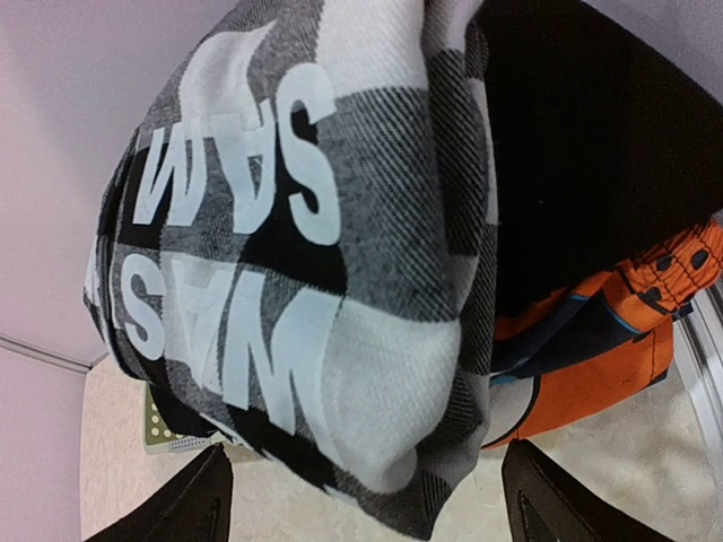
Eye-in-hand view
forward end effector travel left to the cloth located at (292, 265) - 12 mm
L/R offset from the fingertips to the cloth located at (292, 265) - 16 mm left
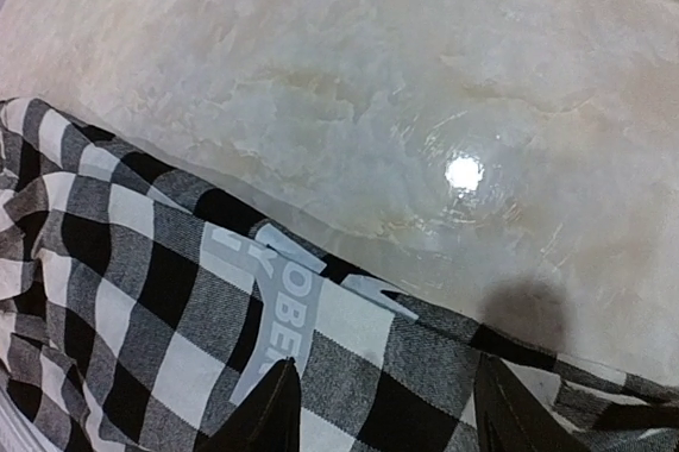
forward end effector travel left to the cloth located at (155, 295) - 77 mm
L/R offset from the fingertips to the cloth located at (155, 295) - 120 mm left
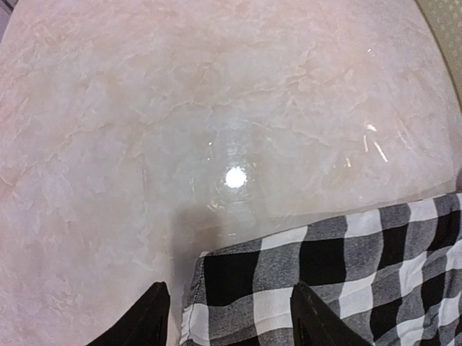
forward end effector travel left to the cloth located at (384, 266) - 67 mm
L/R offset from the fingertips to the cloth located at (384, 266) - 142 mm right
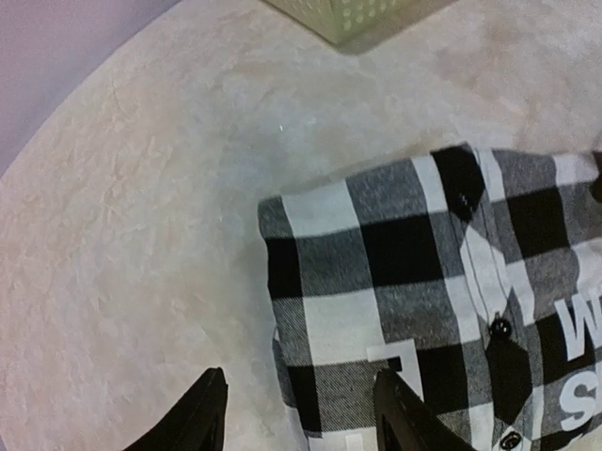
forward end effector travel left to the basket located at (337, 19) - 220 mm
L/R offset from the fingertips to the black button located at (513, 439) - 117 mm right
